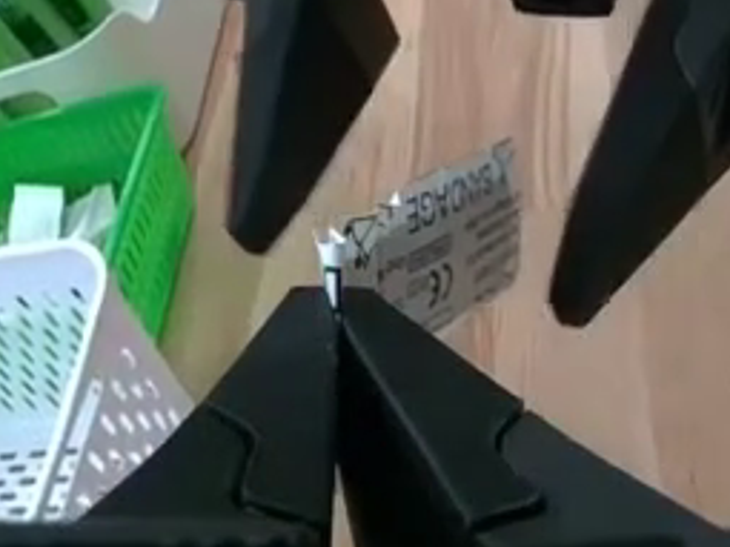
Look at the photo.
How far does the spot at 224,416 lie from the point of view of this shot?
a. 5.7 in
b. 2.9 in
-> b. 2.9 in
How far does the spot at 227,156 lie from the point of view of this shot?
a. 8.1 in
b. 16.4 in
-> b. 16.4 in
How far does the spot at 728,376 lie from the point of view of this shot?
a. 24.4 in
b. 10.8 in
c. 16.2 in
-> b. 10.8 in
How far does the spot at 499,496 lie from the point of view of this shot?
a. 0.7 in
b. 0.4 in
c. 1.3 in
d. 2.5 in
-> d. 2.5 in
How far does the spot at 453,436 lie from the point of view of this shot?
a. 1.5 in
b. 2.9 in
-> b. 2.9 in
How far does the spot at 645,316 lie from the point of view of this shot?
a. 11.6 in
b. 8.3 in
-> a. 11.6 in
